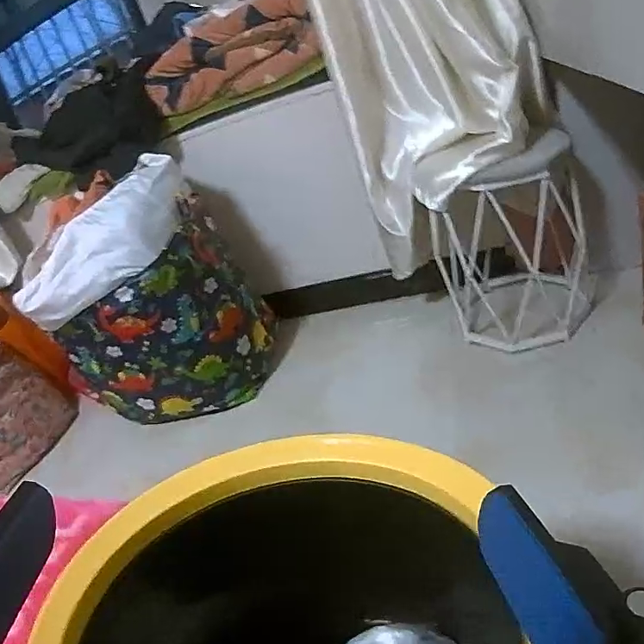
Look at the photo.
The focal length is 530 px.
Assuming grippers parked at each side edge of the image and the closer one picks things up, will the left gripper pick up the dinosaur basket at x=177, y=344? yes
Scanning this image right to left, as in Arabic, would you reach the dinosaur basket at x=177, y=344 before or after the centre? after
